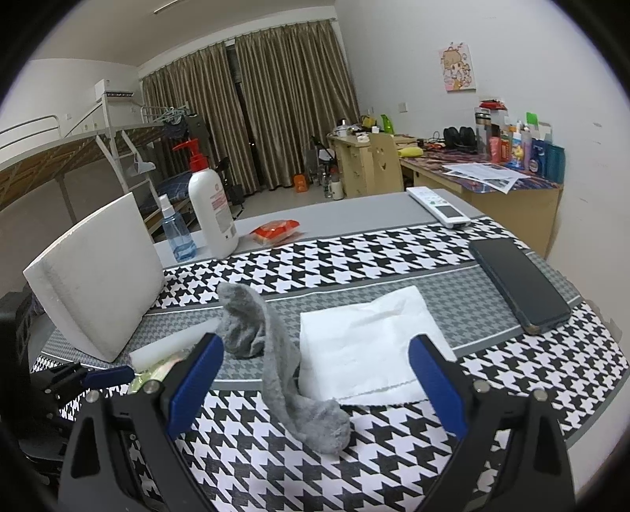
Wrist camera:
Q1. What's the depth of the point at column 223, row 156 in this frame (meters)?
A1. 3.355 meters or so.

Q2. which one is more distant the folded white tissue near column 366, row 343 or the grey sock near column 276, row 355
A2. The folded white tissue is the more distant one.

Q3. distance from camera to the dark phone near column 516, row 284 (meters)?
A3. That's 0.194 meters.

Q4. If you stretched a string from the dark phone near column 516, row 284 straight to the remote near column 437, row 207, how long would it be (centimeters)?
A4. It comes to 21.1 centimeters.

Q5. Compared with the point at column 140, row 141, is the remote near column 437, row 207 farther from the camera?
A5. no

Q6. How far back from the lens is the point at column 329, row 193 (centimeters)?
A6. Its depth is about 287.6 centimeters.

